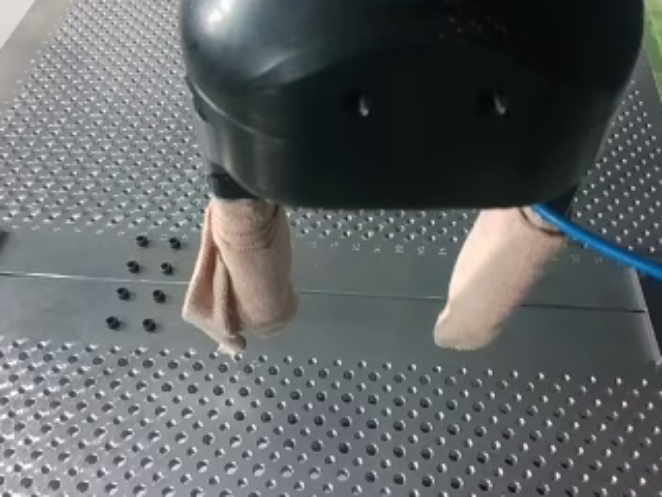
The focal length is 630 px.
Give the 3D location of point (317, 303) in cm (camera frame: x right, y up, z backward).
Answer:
(-1.2, -4.7, -53.8)

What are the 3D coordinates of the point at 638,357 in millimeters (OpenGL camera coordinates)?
(248, -88, -503)

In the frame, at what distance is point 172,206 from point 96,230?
74 millimetres

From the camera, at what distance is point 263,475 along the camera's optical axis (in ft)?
1.445

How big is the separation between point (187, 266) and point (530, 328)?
0.303 meters

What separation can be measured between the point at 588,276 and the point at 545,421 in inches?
6.06

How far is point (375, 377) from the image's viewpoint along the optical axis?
49.1 cm

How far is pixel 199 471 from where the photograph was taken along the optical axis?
0.443 metres

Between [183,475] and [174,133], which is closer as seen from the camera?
[183,475]

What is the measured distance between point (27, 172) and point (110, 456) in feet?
1.086

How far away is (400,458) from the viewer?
449 mm

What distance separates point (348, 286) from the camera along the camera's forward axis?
1.807 ft

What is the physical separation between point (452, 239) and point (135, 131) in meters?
0.359

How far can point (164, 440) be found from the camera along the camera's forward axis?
459 millimetres

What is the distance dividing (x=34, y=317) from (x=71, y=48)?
0.404 meters

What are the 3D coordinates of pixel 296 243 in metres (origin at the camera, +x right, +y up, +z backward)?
(-0.032, 0.005, -0.584)

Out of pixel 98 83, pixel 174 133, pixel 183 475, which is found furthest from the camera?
pixel 98 83

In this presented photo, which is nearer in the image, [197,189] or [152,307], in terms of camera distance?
[152,307]

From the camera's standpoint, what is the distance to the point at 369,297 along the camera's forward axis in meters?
0.543

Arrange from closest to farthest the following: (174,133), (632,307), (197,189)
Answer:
1. (632,307)
2. (197,189)
3. (174,133)

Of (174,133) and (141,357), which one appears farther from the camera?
(174,133)

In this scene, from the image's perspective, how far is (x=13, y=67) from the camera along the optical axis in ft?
2.498

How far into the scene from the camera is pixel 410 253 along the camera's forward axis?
0.575m
